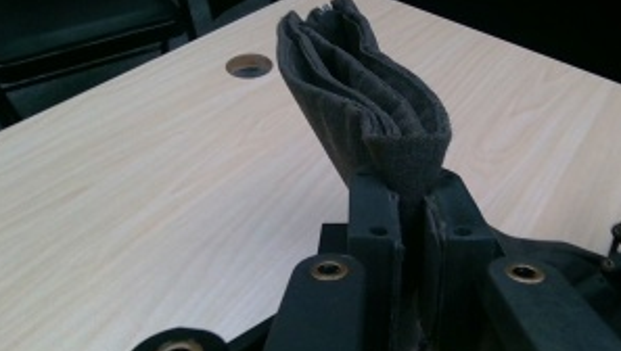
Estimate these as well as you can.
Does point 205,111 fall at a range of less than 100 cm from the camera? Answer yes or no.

yes

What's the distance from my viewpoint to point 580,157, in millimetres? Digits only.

392

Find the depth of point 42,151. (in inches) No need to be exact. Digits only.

16

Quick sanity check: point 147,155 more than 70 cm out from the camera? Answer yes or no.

no

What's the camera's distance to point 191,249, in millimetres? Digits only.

332

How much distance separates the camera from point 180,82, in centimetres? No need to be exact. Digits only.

48

